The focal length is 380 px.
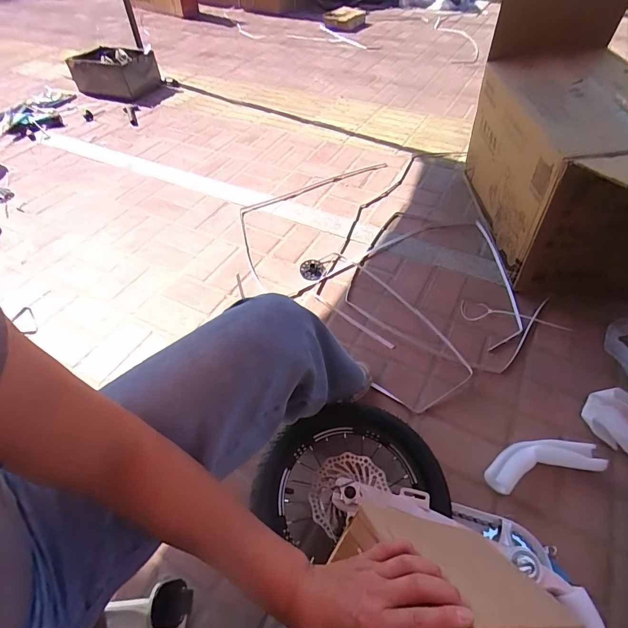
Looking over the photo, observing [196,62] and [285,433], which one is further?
[196,62]

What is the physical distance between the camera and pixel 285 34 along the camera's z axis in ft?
6.263

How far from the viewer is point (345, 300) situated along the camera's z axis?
1094 millimetres

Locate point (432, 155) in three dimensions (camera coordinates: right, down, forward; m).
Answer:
(0.471, -0.629, 1.501)

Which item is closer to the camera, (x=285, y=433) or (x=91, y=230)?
(x=285, y=433)

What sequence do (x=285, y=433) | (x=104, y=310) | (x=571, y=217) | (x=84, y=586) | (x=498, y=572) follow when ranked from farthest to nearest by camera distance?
(x=104, y=310), (x=571, y=217), (x=285, y=433), (x=498, y=572), (x=84, y=586)

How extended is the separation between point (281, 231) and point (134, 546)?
40.95 inches

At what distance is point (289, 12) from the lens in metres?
1.495

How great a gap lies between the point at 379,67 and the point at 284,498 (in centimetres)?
211.7

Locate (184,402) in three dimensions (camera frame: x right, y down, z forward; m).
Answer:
(-0.138, 0.094, 0.404)

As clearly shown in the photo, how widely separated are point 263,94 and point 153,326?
1449 mm

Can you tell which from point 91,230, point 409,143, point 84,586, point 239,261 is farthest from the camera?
point 409,143

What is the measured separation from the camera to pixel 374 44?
1.997 meters

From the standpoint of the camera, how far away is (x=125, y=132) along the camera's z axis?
71.28 inches

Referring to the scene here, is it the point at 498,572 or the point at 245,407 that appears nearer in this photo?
the point at 245,407

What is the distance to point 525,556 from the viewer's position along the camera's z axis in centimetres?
56.9

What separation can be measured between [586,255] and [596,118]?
1.035ft

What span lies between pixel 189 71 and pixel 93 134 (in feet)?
2.443

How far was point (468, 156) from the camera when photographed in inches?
55.16

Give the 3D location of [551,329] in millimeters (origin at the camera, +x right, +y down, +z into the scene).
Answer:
(618, 40, 985)

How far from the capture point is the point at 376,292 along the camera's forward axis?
1.102 meters

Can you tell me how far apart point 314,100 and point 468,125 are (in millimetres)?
804

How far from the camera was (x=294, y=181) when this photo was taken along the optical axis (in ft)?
4.935
